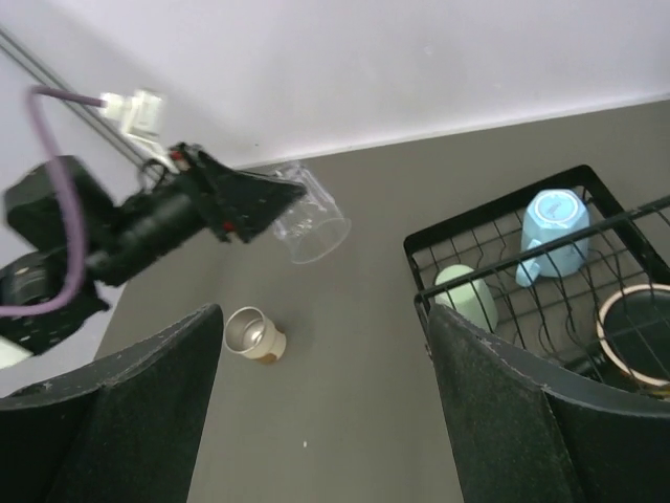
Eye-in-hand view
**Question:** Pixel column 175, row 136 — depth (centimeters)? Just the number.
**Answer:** 98.9

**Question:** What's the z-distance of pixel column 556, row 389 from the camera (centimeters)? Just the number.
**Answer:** 7.5

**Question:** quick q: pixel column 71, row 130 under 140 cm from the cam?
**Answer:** Yep

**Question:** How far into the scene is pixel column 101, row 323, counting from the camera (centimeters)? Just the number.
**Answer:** 96.4

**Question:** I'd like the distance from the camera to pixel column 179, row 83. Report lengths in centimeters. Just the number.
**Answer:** 84.5

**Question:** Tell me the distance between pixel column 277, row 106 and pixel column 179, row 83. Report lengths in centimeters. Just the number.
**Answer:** 20.9

